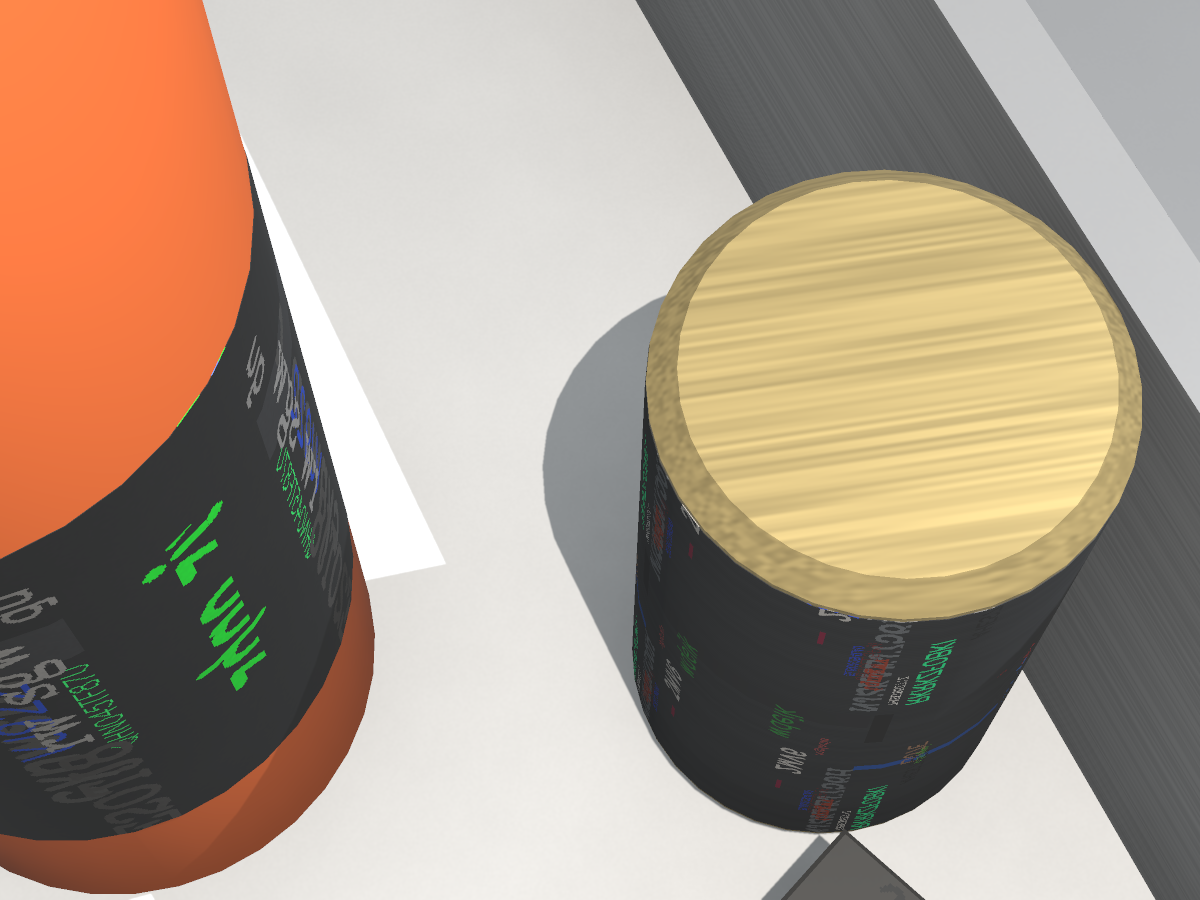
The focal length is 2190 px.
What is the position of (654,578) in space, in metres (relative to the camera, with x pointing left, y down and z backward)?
(-0.008, 0.019, -0.326)

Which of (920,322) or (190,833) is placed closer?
(920,322)

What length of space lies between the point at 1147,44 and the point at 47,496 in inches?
11.35

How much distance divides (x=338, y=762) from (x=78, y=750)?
90 millimetres

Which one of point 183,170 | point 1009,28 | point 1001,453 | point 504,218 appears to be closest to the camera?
point 183,170

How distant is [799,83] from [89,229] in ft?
0.654

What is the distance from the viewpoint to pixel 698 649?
0.323 m

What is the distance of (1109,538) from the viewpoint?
1.096 feet

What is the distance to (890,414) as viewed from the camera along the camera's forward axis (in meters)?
0.285

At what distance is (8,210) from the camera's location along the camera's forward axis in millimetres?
192

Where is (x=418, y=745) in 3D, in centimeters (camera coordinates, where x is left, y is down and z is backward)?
(3.3, 5.3, -39.3)

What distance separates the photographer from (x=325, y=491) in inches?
12.87

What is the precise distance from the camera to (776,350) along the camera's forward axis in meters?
0.288

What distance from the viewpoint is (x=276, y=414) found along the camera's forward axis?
28.2 centimetres

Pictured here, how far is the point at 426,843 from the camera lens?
1.265ft

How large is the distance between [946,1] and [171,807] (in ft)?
0.556

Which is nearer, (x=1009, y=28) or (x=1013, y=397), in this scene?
(x=1013, y=397)
